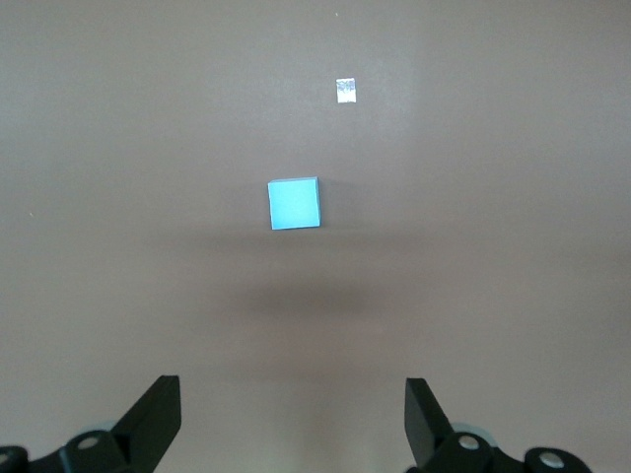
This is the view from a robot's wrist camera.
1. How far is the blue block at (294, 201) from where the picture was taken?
19.0 in.
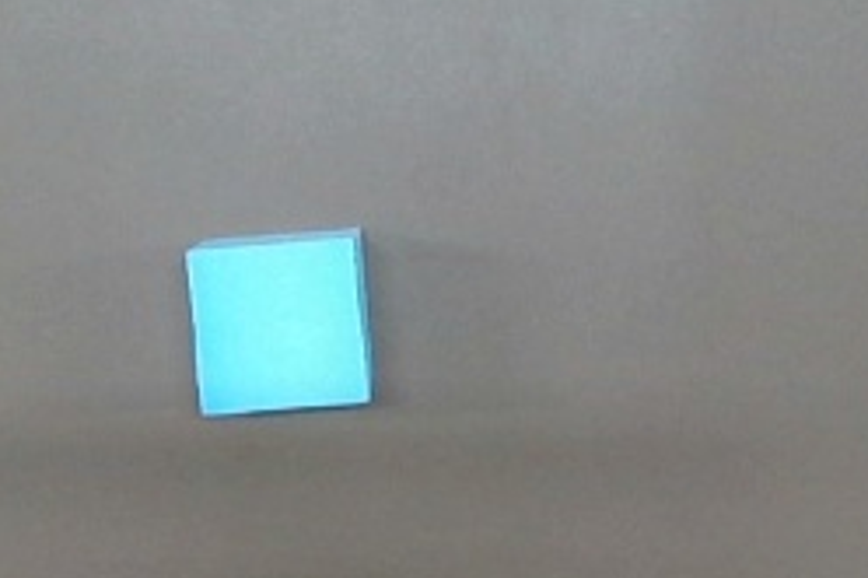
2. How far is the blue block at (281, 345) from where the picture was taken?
19.2 in.
